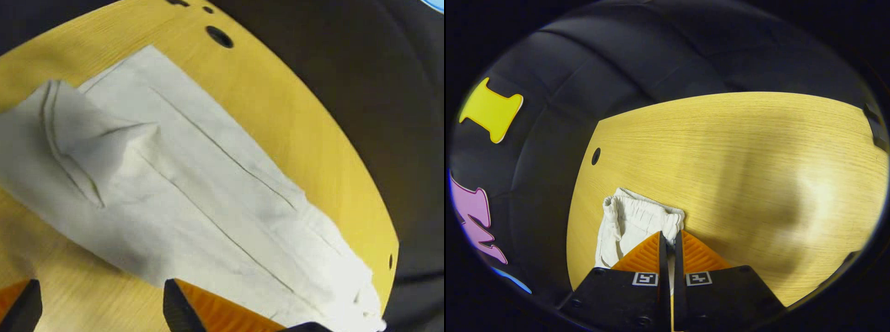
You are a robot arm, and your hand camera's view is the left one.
[request] Which one is more in the foreground, the surface at (208, 260) or the surface at (304, 39)?
[reply] Of the surface at (208, 260) and the surface at (304, 39), the camera is closer to the surface at (208, 260).
[request] Give me the range from the camera to the white trousers at (157, 186). Roughly is fine.
[reply] In camera coordinates, the white trousers at (157, 186) has a depth of 20 cm.
[request] So how far away from us is the surface at (69, 90) in this picture? Roughly is fine.
[reply] The distance from the camera to the surface at (69, 90) is 16 cm.
[request] Given the surface at (34, 135) and the surface at (160, 45), return the one closer to the camera.
[reply] Between the surface at (34, 135) and the surface at (160, 45), the one more in the foreground is the surface at (34, 135).
